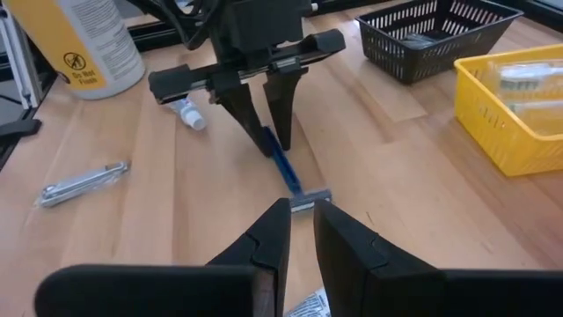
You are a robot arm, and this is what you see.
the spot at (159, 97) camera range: 22.0 centimeters
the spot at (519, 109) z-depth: 25.9 centimeters
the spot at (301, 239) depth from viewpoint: 22.0 centimeters
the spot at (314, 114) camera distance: 32.0 centimeters
